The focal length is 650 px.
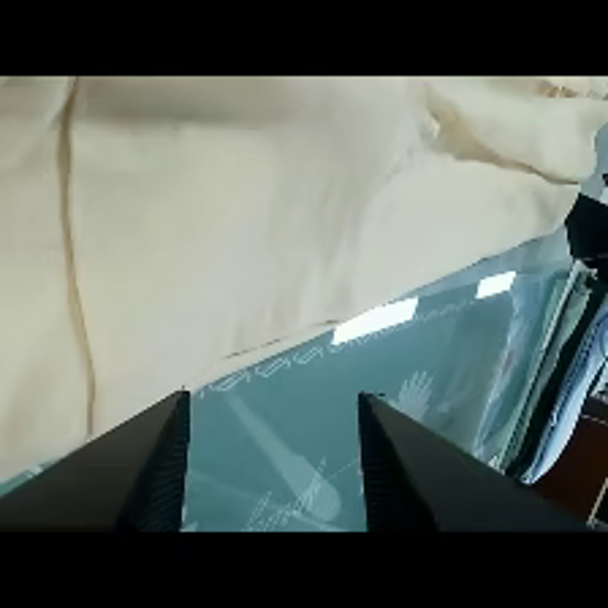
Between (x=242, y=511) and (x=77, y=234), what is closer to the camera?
(x=77, y=234)

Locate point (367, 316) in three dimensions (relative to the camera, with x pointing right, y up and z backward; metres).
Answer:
(0.054, -0.001, -0.415)

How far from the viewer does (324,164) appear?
302 mm

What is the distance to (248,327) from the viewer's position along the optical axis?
0.30 metres

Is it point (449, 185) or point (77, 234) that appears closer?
point (77, 234)

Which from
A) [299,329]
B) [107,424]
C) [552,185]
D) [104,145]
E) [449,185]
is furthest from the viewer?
[552,185]

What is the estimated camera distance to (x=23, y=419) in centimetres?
21.7

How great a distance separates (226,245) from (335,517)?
1.001 feet

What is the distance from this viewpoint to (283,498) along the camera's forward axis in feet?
1.36

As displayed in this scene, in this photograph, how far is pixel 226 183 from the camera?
0.832 ft

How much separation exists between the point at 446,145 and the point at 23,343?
0.29m

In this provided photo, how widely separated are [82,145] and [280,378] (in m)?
0.19

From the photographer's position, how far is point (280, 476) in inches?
15.70

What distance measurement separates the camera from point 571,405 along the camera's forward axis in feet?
3.44

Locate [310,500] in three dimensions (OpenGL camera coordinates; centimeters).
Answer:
(1.9, -12.9, -45.1)

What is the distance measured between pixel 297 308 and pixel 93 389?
127 mm

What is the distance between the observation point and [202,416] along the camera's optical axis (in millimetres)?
306

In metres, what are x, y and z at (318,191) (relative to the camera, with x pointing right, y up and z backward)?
(0.017, 0.058, -0.308)

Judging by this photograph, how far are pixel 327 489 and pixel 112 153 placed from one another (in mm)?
329

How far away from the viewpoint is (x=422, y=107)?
358 millimetres

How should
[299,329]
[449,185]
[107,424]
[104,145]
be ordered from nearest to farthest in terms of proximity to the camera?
[104,145] < [107,424] < [299,329] < [449,185]

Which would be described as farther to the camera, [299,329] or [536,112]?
[536,112]

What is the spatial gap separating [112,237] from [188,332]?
6.5 centimetres
